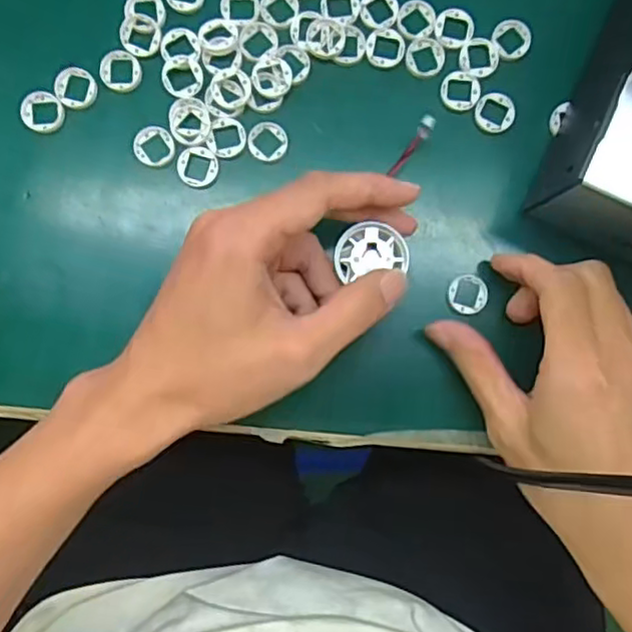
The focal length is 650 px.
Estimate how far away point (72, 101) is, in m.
0.353
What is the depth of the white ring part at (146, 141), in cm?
35.5
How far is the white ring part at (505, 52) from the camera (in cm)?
36.9
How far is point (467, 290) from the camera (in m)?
0.356
